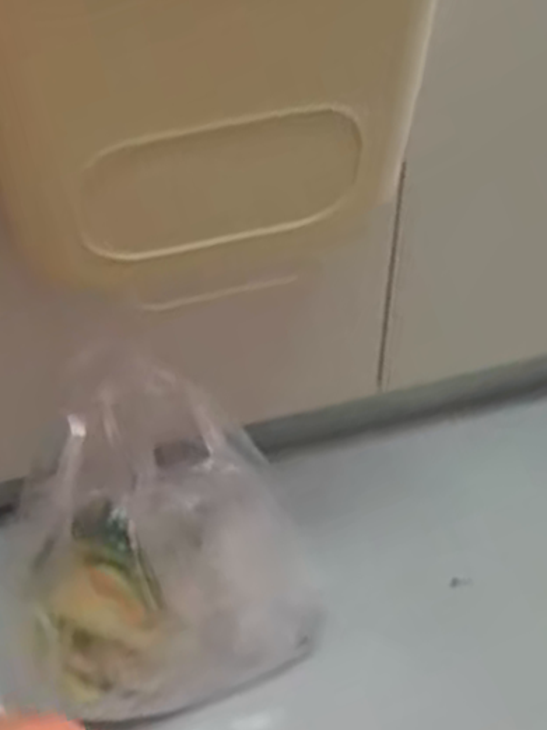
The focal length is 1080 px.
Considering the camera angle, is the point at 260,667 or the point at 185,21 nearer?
the point at 185,21

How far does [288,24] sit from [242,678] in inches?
25.08

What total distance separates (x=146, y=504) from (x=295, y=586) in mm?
171

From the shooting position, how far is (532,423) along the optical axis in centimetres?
107.6

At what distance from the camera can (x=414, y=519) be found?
104.8 cm

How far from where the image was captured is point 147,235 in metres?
0.52

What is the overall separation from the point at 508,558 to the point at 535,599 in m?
0.04

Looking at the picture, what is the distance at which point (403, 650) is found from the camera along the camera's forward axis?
1.00 m

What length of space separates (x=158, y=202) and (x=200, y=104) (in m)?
0.06

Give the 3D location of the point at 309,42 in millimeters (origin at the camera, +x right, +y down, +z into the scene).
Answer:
(15, -136, 448)

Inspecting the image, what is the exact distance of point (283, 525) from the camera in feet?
2.97

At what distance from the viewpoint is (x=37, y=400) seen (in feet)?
2.76

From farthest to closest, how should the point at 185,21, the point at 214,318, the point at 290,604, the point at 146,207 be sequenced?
the point at 290,604, the point at 214,318, the point at 146,207, the point at 185,21

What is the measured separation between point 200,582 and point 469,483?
1.066 feet

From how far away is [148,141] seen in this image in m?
0.47

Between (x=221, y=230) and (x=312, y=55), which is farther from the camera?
(x=221, y=230)

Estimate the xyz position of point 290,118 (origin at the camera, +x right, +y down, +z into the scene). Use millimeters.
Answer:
(8, -112, 483)

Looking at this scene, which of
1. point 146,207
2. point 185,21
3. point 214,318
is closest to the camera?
point 185,21

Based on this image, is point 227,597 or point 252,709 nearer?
point 227,597

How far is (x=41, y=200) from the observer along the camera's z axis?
0.48 metres

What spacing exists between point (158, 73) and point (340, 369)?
1.731 feet

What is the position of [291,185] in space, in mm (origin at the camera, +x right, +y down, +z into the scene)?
(9, -87, 521)

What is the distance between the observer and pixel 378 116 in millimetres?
502
